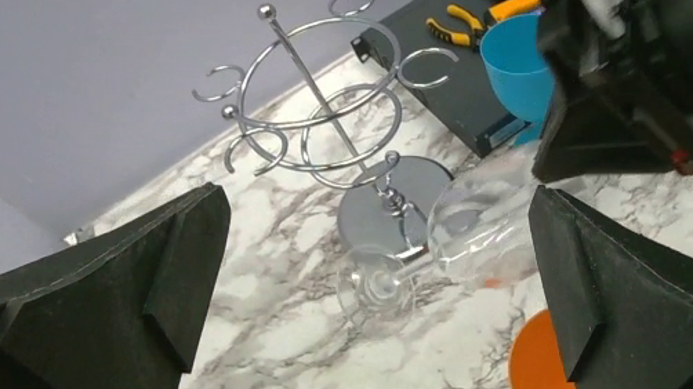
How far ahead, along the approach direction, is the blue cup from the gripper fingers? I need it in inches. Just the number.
10.4

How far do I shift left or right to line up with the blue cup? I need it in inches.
4.5 right

